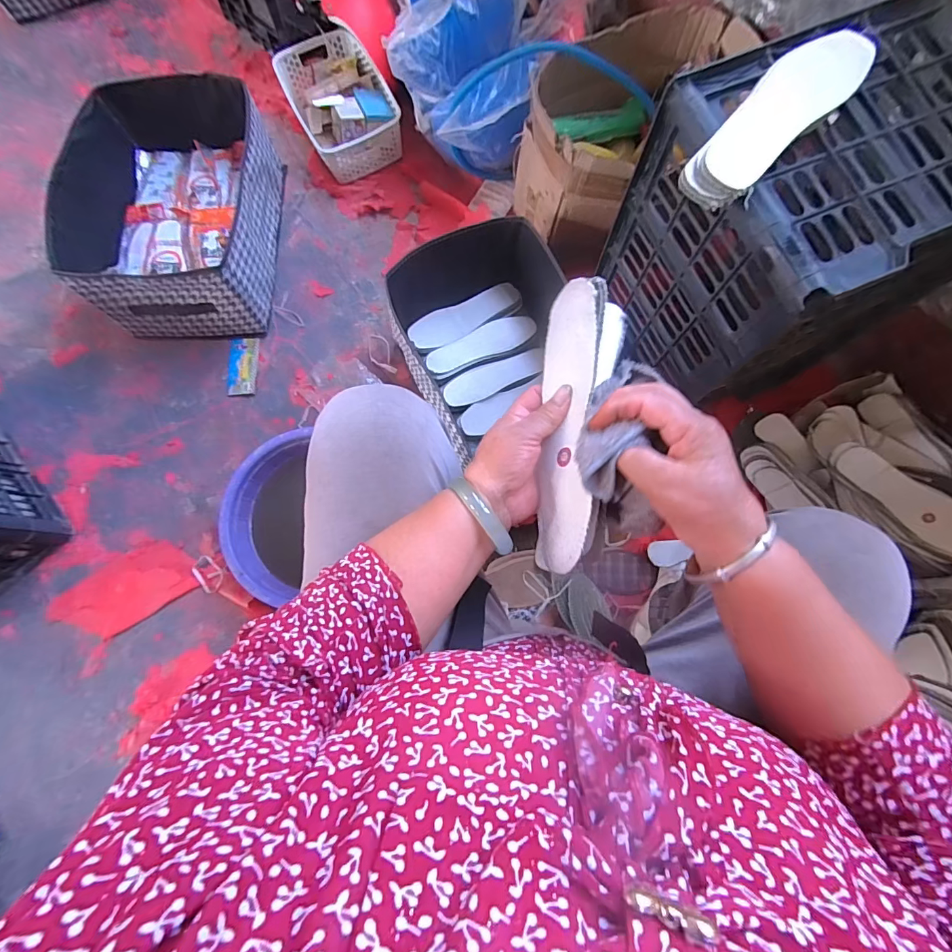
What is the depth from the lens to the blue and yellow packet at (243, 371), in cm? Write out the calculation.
Edges: (245, 338), (240, 396)
Real span parallel to the image plane ≈ 11.7 cm
Apparent span = sqrt((245 - 240)^2 + (396 - 338)^2) = 58 px
Focal length ≈ 440 px
Distance from the camera = focal length * real span / apparent span = 440 * 11.7 / 58 = 88.8 cm
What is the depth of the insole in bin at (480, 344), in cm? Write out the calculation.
Edges: (427, 369), (535, 323)
Real span parallel to the image plane ≈ 22.8 cm
Apparent span = sqrt((535 - 427)^2 + (369 - 323)^2) = 117 px
Distance from the camera = focal length * real span / apparent span = 440 * 22.8 / 117 = 85.7 cm
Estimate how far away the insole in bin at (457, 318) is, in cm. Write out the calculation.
Edges: (410, 341), (521, 295)
Real span parallel to the image plane ≈ 23.8 cm
Apparent span = sqrt((521 - 410)^2 + (341 - 295)^2) = 120 px
Distance from the camera = focal length * real span / apparent span = 440 * 23.8 / 120 = 87.3 cm
